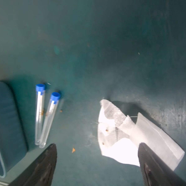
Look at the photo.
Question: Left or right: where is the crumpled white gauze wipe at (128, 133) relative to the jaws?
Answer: Right.

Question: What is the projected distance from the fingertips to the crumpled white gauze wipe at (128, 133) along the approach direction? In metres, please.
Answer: Roughly 0.050 metres.

